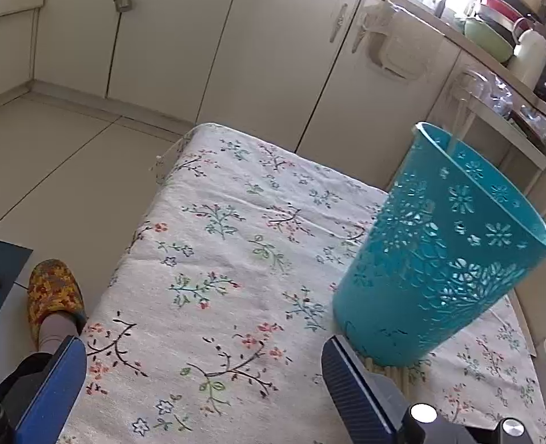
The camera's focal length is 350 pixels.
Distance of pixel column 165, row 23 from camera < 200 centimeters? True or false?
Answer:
true
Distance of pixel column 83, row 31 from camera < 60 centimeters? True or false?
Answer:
false
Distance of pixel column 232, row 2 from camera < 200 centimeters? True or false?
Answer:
true
